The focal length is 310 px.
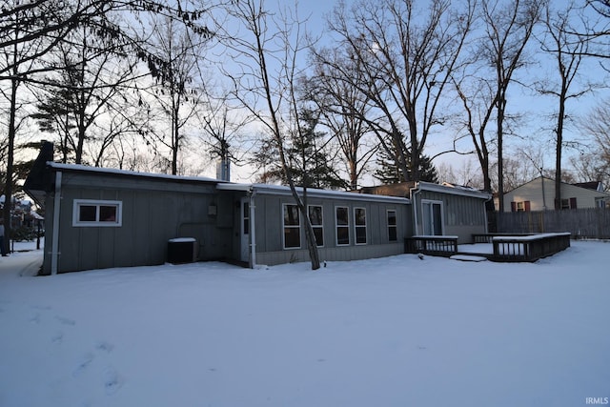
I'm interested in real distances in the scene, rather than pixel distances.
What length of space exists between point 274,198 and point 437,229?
8405mm

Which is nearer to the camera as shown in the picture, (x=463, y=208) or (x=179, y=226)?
(x=179, y=226)

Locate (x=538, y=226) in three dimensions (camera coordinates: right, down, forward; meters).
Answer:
(13.84, 1.36, 18.41)

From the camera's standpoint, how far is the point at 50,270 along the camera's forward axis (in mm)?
6930

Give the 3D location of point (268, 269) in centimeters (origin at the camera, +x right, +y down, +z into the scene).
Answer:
(-96, 171, 807)

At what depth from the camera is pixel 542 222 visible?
59.7 ft

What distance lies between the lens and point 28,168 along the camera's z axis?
56.6 ft

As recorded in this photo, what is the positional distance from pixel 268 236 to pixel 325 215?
7.35 feet

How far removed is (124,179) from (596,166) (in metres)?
44.3

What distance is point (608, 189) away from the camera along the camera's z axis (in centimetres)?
3391

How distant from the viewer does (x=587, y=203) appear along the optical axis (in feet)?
78.2

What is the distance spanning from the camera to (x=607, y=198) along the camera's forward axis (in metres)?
24.5

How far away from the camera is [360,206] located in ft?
36.6

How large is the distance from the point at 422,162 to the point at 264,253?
70.2ft

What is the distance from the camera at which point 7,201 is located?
13.3m

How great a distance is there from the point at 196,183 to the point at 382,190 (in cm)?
815

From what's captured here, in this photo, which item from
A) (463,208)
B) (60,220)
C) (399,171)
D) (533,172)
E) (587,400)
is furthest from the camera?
(533,172)

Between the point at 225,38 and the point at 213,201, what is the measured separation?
17.2 feet

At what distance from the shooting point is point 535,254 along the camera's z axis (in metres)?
9.66

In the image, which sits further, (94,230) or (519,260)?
(519,260)

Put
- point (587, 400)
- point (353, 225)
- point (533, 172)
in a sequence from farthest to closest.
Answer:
1. point (533, 172)
2. point (353, 225)
3. point (587, 400)

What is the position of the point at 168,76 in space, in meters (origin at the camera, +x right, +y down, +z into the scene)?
(-2.08, -1.93, 4.71)

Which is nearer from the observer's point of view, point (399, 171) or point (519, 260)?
point (519, 260)
